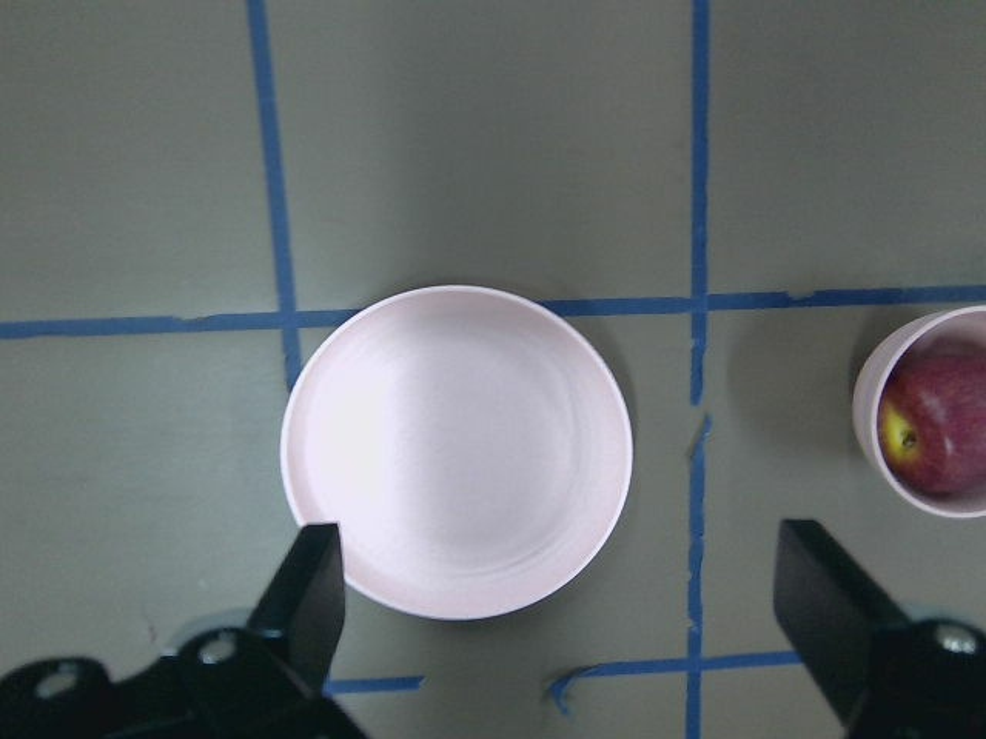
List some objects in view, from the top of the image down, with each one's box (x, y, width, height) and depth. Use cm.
1. pink plate: [280, 286, 352, 333], 43.1 cm
2. pink bowl: [852, 305, 134, 214], 41.3 cm
3. red apple: [878, 353, 108, 143], 38.4 cm

